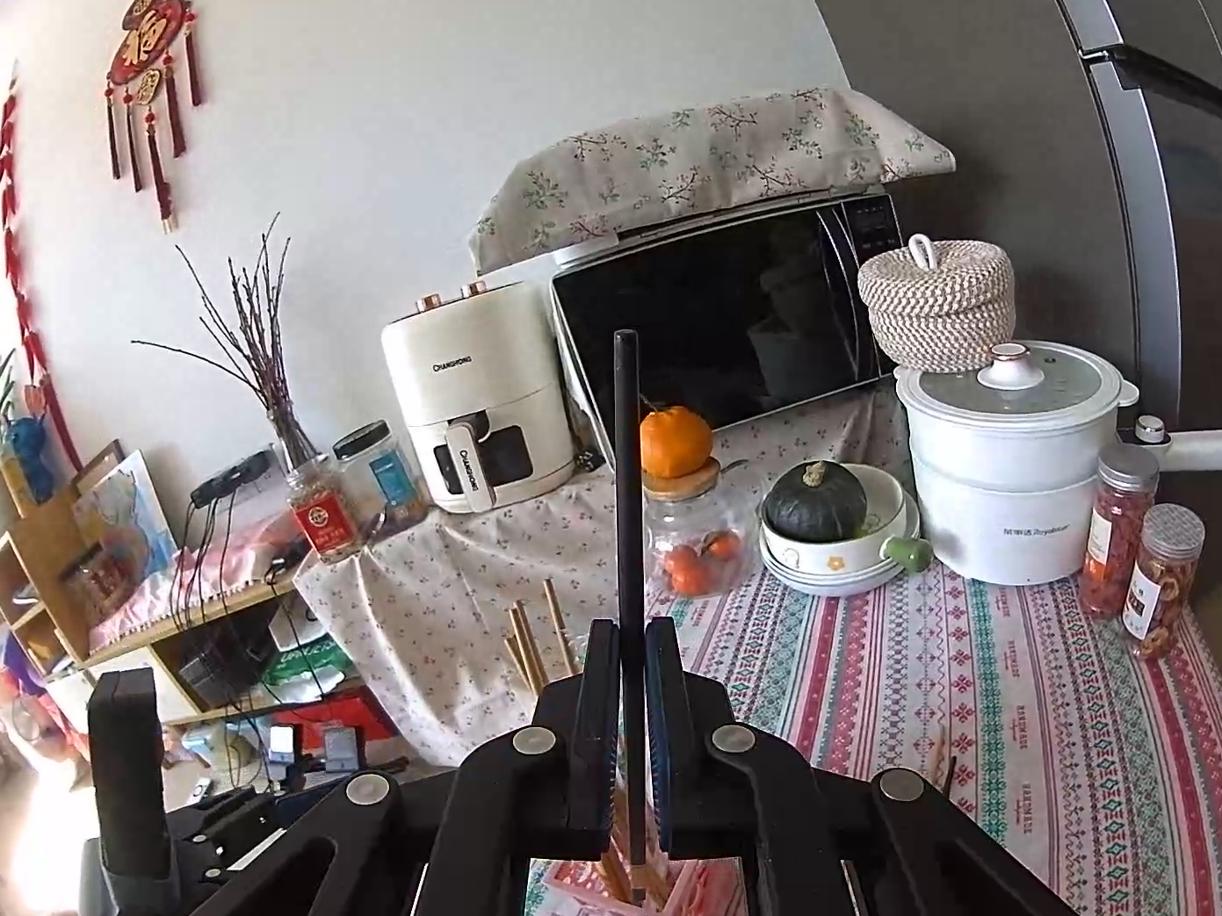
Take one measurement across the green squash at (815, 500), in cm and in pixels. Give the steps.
Actual size ≈ 7.8 cm
Opposite edges: (815, 461), (815, 543)
Size in pixels = 543 − 461 = 82 px
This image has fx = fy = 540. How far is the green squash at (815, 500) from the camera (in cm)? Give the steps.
Distance = focal length × actual size / size in pixels = 540 × 7.8 / 82 = 51.4 cm
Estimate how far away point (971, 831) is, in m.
0.053
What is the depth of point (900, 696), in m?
0.376
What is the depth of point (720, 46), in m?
0.703
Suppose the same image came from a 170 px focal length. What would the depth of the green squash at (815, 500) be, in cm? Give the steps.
Distance = focal length × actual size / size in pixels = 170 × 7.8 / 82 = 16.2 cm
